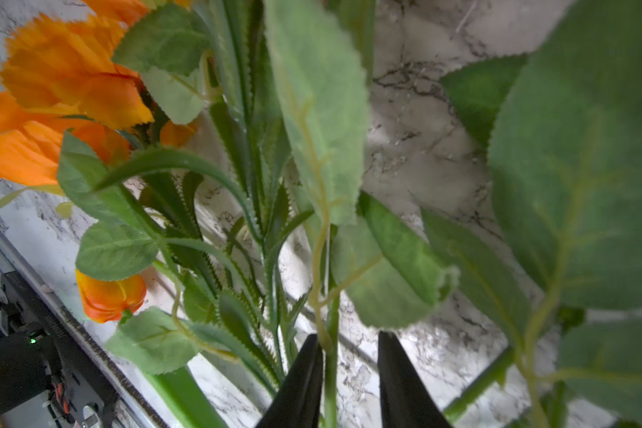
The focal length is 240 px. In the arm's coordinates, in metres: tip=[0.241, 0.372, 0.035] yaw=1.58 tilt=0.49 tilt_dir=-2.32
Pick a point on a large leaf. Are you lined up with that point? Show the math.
Large leaf: at (586, 157)
Where the gripper would land: (346, 349)
Gap right in the image ≈ 0.058 m
Gap up in the image ≈ 0.066 m
Image right, in the arm's axes = (cos(yaw), sin(yaw)) = (cos(1.58), sin(1.58)) = (-0.009, 1.000)
Image up, in the arm's axes = (-sin(yaw), cos(yaw)) = (-1.000, -0.009)
Move = gap right * image right + gap up * image up = 0.058 * (-0.009, 1.000) + 0.066 * (-1.000, -0.009) = (-0.067, 0.057) m
New position = tip + move = (0.241, 0.372) + (-0.067, 0.057) = (0.174, 0.429) m
Distance to move = sqrt((-0.067)^2 + 0.057^2) = 0.088 m
Lined up (within 0.02 m)? 0.088 >= 0.02, so no
